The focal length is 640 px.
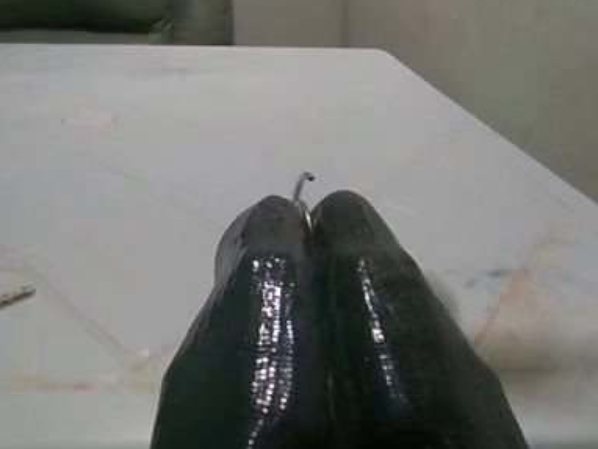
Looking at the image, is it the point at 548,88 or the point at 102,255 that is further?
the point at 548,88

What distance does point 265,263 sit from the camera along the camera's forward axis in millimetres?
73

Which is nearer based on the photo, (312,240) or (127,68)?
(312,240)

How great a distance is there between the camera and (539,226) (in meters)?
0.405

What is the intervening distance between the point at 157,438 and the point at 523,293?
29.4 cm

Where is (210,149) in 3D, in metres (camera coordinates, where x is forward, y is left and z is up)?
(0.490, 0.069, 0.059)

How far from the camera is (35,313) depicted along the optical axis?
0.897 feet

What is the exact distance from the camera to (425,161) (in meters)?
0.499

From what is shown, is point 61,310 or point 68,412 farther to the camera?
point 61,310

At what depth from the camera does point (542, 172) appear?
0.495 metres

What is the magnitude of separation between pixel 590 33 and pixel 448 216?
52.8 centimetres

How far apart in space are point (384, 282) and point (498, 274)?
288 mm

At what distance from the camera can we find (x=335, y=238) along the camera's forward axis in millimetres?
82

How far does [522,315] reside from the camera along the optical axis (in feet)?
1.014

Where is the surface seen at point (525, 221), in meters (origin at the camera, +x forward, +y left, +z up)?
(0.411, -0.141, 0.002)

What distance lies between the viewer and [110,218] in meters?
0.364

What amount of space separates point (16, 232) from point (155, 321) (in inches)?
4.66

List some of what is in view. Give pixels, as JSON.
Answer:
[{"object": "thin metal hook", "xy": [299, 185]}]
